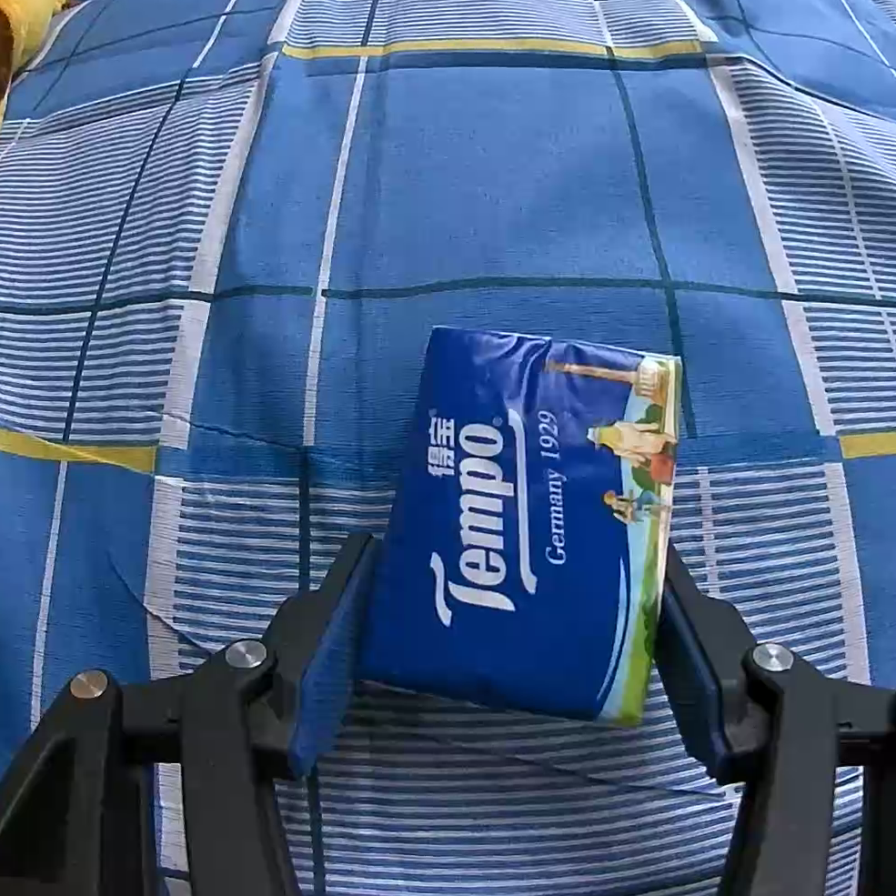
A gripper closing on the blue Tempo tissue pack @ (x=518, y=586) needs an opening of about 5.0 cm.
